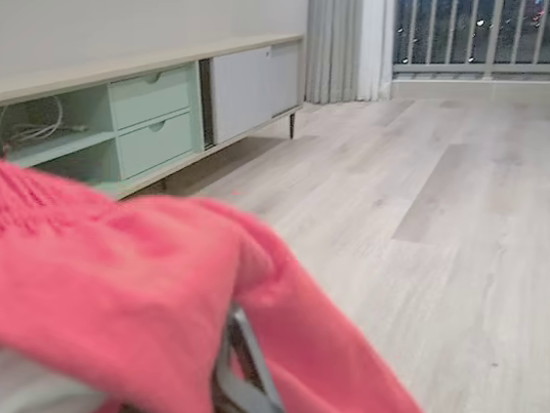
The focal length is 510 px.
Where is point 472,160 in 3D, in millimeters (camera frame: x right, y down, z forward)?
(870, -198, 2454)

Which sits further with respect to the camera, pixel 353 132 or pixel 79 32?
pixel 353 132

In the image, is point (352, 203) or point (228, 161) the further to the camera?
point (228, 161)

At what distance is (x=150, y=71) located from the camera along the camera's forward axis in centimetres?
165.3

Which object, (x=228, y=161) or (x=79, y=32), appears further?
(x=228, y=161)

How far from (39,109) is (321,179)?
115.9 centimetres

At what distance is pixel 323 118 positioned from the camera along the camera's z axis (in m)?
3.44

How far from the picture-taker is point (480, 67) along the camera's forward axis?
156.77 inches

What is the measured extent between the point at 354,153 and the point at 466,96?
63.82 inches

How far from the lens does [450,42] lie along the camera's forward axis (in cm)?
398.4

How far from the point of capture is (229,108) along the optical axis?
2148 mm

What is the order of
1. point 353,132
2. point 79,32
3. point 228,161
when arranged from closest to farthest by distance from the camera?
point 79,32 < point 228,161 < point 353,132

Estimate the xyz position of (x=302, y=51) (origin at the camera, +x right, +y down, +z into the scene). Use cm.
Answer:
(13.2, -78.3, 270.7)

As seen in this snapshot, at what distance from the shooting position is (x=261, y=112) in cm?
242.4

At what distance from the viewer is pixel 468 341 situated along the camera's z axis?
3.734ft

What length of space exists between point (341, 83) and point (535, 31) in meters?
1.32

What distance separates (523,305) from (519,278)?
5.73 inches

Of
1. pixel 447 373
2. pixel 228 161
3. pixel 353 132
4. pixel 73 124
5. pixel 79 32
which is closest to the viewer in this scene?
pixel 447 373

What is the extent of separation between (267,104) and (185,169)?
0.49 metres

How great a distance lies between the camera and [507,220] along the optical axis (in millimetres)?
1776

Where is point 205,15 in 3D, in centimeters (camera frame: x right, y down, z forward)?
(-34.7, -93.5, 255.4)

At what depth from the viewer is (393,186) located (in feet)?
7.00

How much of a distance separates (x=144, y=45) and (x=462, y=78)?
2.59 metres
